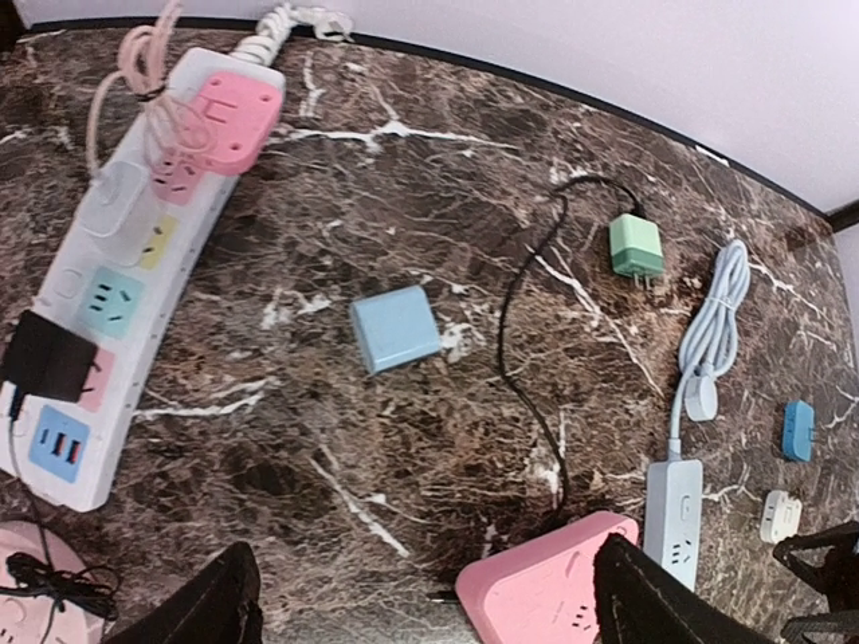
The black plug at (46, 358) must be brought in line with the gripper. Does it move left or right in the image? Right
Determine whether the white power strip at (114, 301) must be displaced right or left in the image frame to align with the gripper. Right
